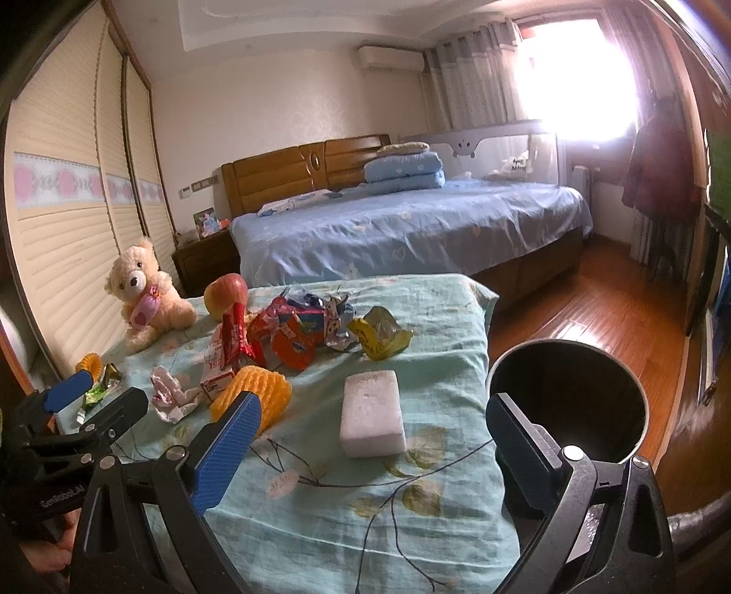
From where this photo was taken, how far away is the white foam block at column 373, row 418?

~0.7 feet

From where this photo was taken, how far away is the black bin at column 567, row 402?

~1.0 feet

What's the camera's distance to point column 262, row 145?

~7.1 feet

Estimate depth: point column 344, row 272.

~2.2 feet

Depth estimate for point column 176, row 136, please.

~5.7 feet

